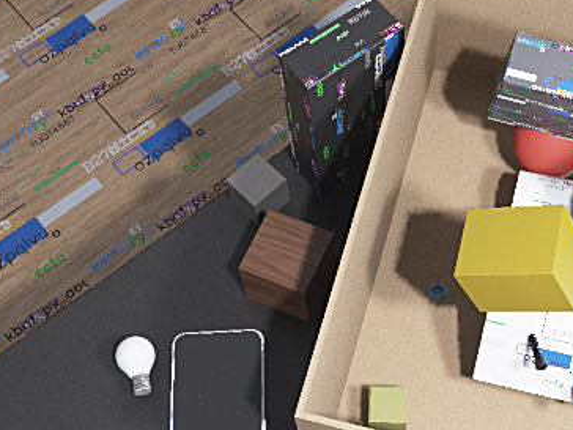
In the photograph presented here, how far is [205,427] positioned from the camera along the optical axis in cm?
82.4

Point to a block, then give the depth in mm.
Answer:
[521, 259], 677 mm

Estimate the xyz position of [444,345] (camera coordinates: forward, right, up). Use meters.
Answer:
(0.845, 0.127, -0.105)

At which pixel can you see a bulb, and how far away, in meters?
[136, 363], 0.835 meters

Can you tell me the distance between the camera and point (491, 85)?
0.96 metres

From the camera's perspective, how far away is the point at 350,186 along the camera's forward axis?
0.93m

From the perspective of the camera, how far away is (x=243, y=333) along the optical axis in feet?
2.82

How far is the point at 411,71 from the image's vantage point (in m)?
0.82

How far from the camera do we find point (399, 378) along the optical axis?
0.83m

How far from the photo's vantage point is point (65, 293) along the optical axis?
6.206 feet

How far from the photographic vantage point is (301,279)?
82.4 centimetres

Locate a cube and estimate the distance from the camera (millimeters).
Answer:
[288,265], 831 millimeters

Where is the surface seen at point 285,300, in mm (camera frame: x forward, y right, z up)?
(848, -1, -68)
